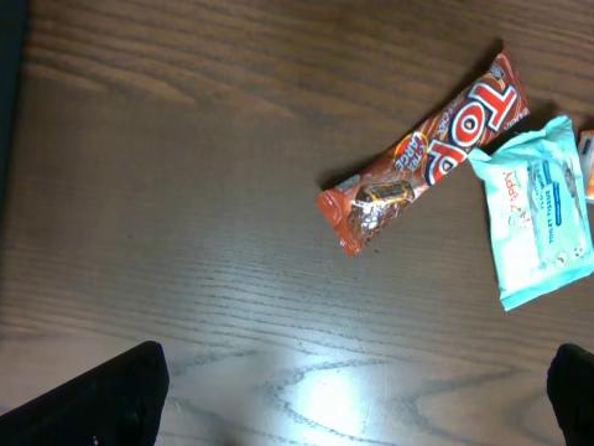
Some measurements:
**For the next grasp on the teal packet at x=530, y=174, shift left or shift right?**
Right

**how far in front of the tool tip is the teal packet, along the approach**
Around 195 mm

